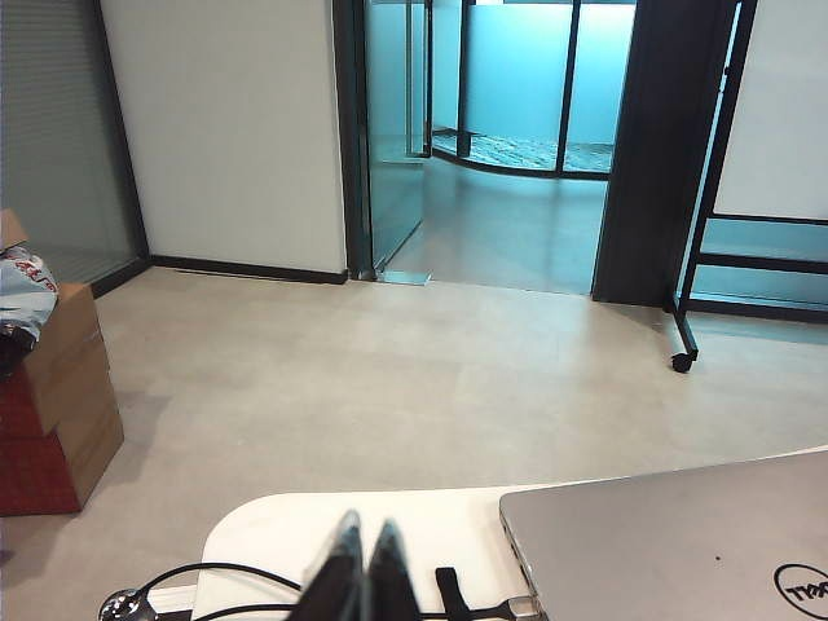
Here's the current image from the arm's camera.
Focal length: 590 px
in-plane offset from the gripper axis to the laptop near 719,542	20.0 centimetres to the right; 24.0 centimetres down
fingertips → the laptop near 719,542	37.3 centimetres
